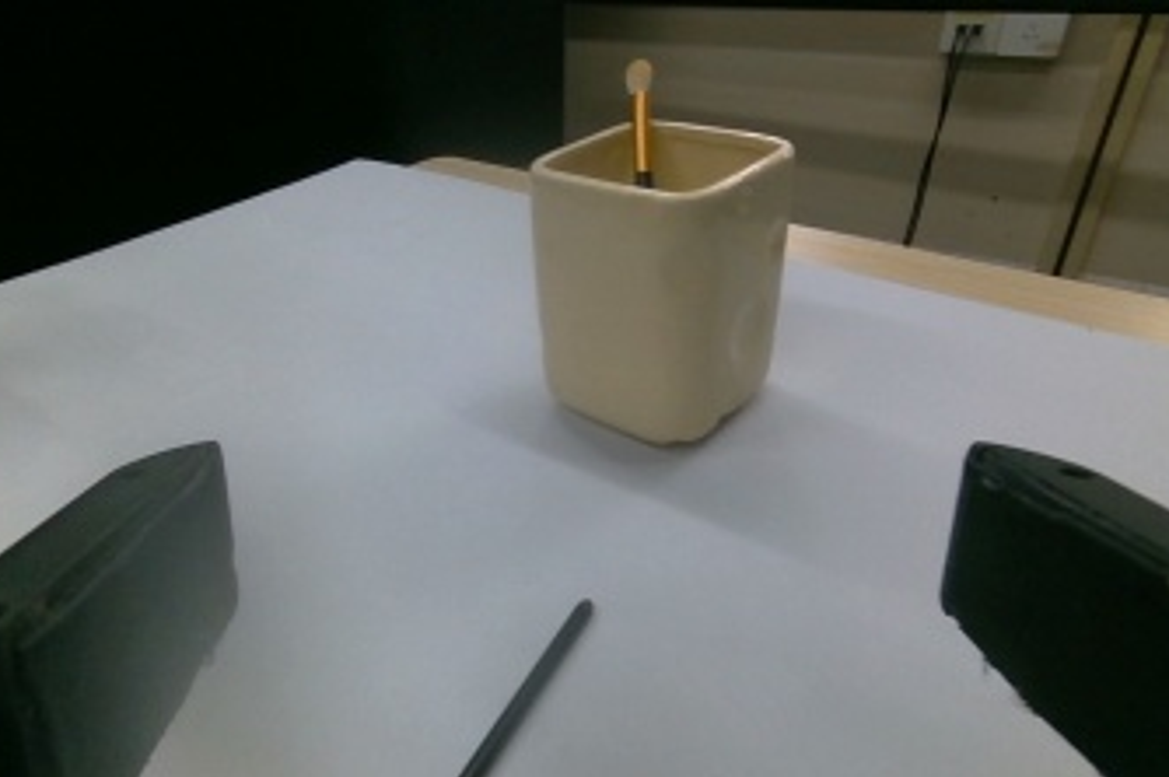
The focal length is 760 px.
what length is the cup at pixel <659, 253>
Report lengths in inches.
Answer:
5.5 in.
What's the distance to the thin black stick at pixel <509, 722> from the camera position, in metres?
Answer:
It's roughly 0.219 m from the lens.
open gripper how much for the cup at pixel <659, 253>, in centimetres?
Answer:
About 9.6 cm.
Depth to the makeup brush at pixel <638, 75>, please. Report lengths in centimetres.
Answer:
32.6 cm.
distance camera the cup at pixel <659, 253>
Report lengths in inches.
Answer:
Around 10.4 in.
